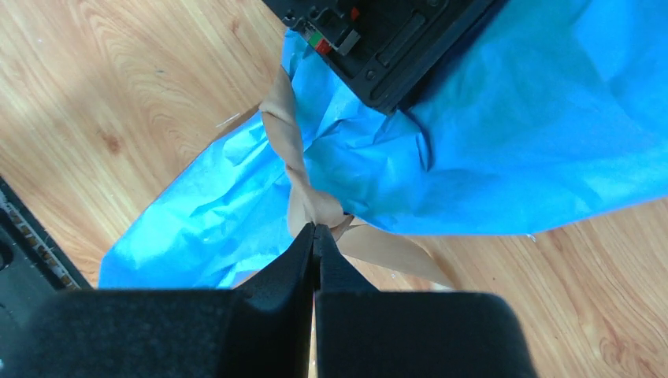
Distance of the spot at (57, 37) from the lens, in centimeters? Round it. around 26 cm
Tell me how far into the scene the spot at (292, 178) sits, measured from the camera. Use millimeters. around 180 mm
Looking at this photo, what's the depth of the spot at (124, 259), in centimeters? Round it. around 28 cm
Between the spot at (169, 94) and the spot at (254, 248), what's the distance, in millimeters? around 134 mm
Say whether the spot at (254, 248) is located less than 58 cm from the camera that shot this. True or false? true
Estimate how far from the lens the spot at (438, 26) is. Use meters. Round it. around 0.11 m
